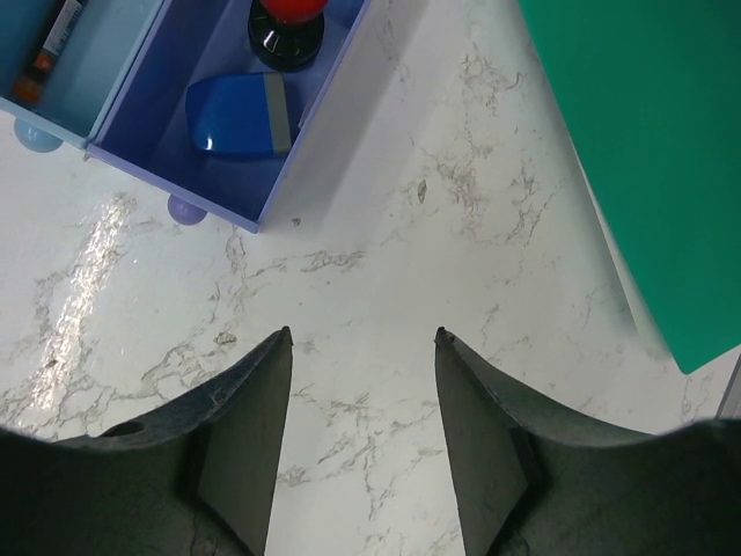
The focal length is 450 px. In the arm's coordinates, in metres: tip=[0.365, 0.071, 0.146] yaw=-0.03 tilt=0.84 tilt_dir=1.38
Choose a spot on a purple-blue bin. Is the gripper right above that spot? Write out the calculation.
Purple-blue bin: pixel (197, 41)
Spot straight below the gripper: (325, 305)
Gap right in the picture ~ -0.069 m
Gap up in the picture ~ 0.143 m
Picture right, in the arm's axes = (cos(yaw), sin(yaw)) = (cos(-0.03), sin(-0.03)) = (1.000, -0.030)
Picture up, in the arm's axes = (-sin(yaw), cos(yaw)) = (0.030, 1.000)
Move = gap right * picture right + gap up * picture up = -0.069 * (1.000, -0.030) + 0.143 * (0.030, 1.000) = (-0.065, 0.145) m
Target = tip + move = (0.365, 0.071) + (-0.065, 0.145) = (0.300, 0.216) m
Distance to move = sqrt((-0.065)**2 + 0.145**2) = 0.159 m
Lined up (within 0.02 m)? 0.159 >= 0.02, so no
